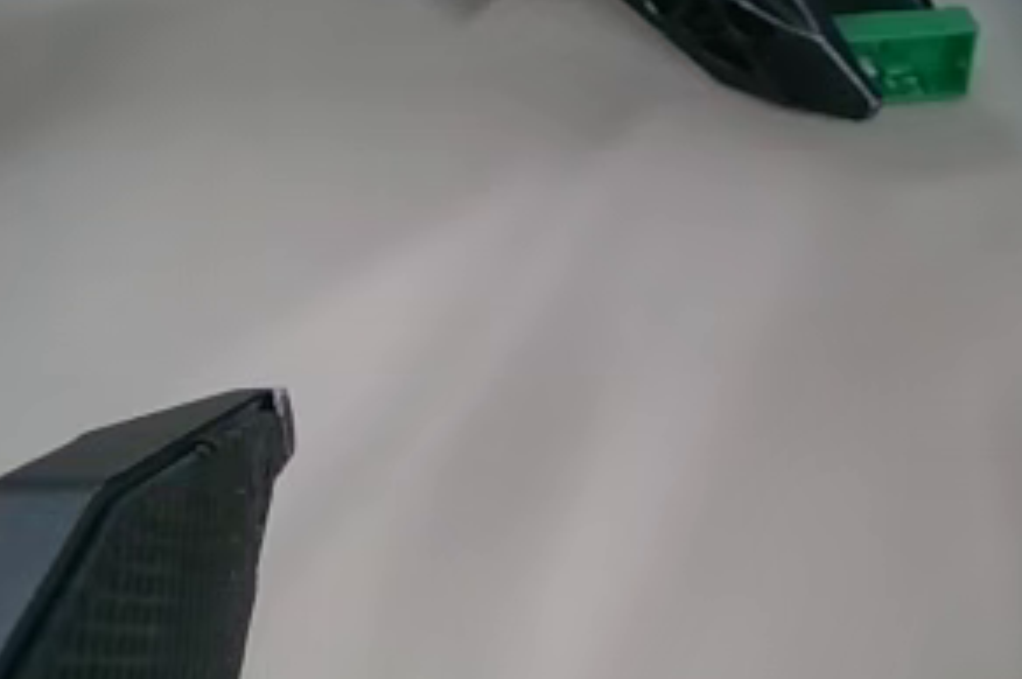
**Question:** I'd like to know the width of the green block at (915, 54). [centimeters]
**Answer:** 2.3 cm.

